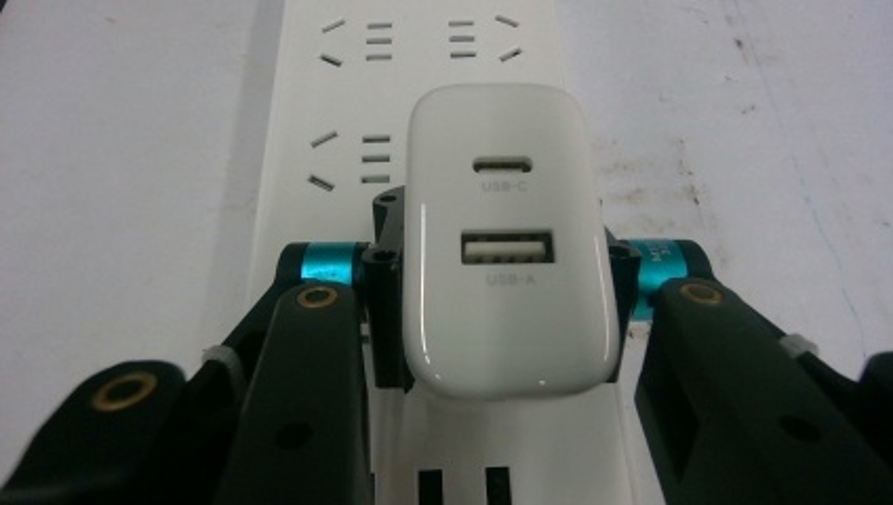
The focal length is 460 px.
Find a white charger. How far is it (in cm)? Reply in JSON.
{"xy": [510, 310], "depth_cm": 7.0}
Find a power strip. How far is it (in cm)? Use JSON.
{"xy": [464, 453], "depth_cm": 9.5}
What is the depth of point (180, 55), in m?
0.174
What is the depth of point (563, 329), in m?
0.070
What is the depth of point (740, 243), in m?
0.146
